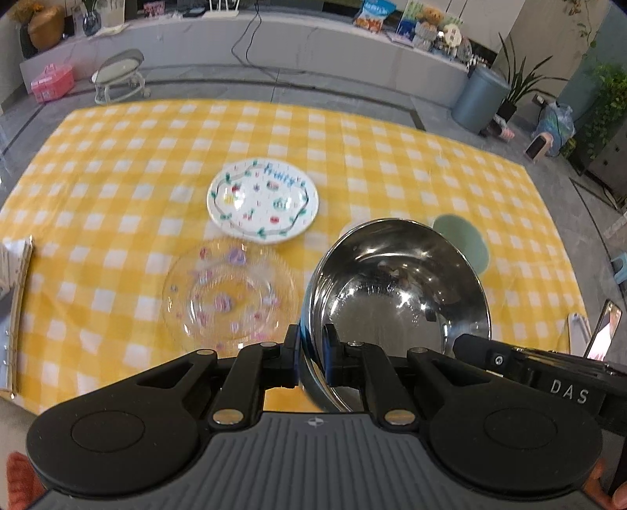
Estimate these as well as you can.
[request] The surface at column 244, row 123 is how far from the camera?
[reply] 46.4 cm
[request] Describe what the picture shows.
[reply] A black gripper is at a shiny metal bowl on a table with a yellow and white checked cloth, next to two patterned plates and a pale green dish, with plants and household items on the floor and ledge behind.
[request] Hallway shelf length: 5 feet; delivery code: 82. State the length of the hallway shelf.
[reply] The hallway shelf is 5 feet long.
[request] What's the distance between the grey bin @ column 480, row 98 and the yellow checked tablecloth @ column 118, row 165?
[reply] 171.5 cm
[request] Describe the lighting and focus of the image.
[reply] Evenly lit and mostly sharp.
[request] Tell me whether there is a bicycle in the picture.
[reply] No, there is no bicycle in the picture.
